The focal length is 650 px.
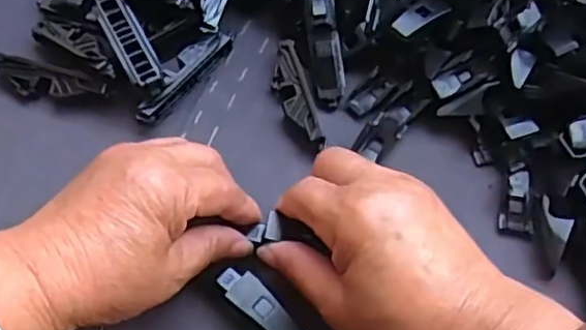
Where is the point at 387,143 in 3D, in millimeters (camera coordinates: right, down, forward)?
(54, -12, 378)

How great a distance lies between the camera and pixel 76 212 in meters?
0.278

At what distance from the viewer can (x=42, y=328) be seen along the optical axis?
260 mm

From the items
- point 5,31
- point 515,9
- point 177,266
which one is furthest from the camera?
point 5,31

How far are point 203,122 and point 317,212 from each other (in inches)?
5.01

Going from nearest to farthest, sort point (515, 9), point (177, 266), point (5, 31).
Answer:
point (177, 266), point (515, 9), point (5, 31)

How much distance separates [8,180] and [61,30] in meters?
0.098

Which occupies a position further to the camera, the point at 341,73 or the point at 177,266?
the point at 341,73

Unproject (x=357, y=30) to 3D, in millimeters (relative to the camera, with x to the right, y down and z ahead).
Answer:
(40, -84, 410)

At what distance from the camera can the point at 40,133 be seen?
396mm

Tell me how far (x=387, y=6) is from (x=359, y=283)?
18.9cm

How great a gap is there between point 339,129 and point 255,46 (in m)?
0.080

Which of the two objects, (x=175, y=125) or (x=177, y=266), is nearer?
(x=177, y=266)

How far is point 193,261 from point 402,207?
102 millimetres

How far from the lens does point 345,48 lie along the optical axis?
0.410 m

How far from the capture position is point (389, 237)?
27.3 centimetres

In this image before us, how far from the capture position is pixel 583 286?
1.101 feet

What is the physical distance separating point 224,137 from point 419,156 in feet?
0.377

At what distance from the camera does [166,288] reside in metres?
0.296

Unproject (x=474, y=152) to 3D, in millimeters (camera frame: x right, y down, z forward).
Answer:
(106, -7, 382)

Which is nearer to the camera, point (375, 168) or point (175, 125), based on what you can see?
point (375, 168)

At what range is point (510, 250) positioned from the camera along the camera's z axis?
358mm

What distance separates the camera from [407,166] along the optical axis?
15.01 inches
